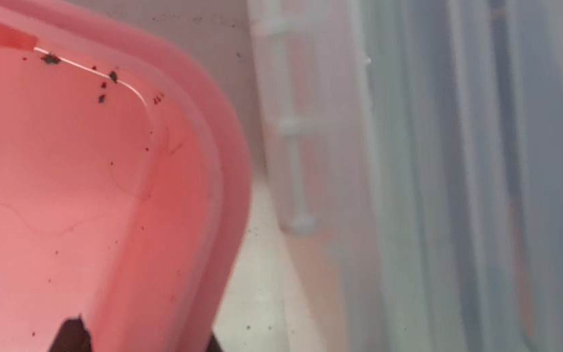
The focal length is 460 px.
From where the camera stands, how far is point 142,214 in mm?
142

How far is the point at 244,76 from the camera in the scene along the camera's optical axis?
14.5 cm

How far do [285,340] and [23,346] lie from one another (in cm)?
8.7

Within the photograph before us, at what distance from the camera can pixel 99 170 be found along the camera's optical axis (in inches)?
5.53

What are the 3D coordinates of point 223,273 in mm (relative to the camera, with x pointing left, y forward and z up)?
(10, 81, -15)

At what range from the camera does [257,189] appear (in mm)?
153

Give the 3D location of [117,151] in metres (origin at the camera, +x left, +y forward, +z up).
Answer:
(0.052, 0.140, 0.006)

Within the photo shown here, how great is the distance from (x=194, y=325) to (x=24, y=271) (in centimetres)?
9.3

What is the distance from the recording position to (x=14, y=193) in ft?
0.439

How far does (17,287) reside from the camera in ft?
0.462

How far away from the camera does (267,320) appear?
0.165m

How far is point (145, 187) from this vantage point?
14.2cm

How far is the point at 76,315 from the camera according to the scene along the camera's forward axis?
148mm

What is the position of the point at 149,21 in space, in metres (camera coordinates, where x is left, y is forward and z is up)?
(0.039, 0.132, 0.044)
